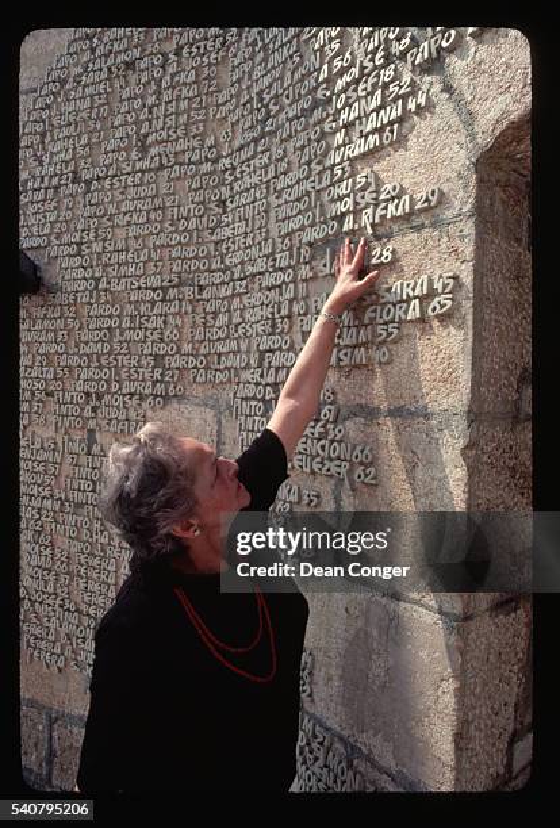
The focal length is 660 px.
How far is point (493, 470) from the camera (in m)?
1.272
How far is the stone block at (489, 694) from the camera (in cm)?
131.8
